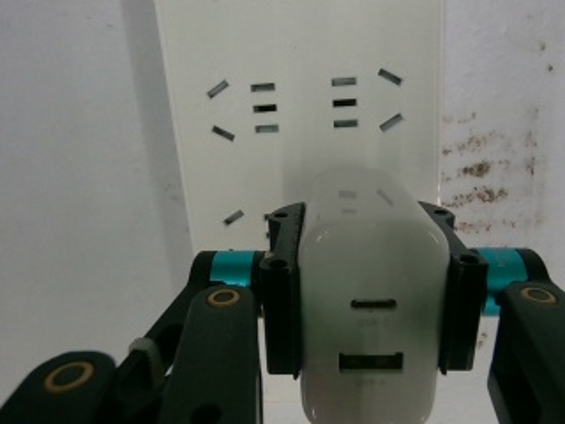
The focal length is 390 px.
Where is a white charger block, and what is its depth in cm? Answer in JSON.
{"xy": [373, 257], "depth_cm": 7.4}
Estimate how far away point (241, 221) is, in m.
0.13
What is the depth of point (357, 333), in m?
0.08
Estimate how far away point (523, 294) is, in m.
0.07
